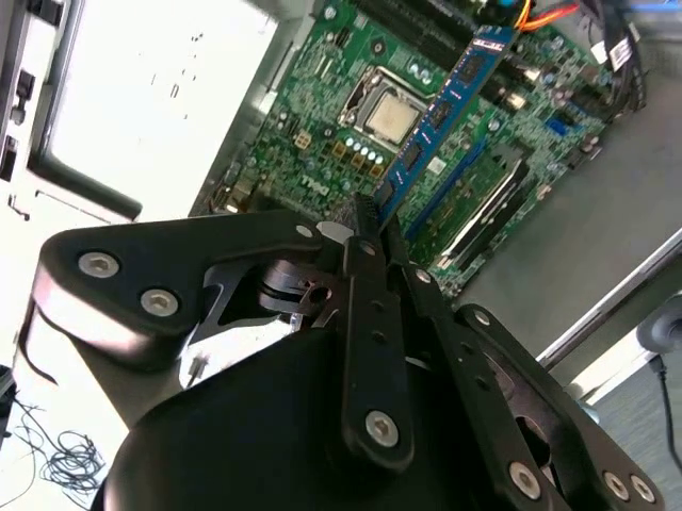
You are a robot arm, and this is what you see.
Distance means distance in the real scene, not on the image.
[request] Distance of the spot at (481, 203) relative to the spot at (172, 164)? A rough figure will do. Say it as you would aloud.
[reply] Twenty-one centimetres
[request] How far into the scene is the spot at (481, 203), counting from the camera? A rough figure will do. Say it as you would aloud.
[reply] Thirty centimetres
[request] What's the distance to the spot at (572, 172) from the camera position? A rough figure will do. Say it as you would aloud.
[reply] Thirty-six centimetres
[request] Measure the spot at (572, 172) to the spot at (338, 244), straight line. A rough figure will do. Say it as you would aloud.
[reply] Thirty-one centimetres
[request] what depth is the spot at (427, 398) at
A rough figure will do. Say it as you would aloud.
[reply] Nine centimetres
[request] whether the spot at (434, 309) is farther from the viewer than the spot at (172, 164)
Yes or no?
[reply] No
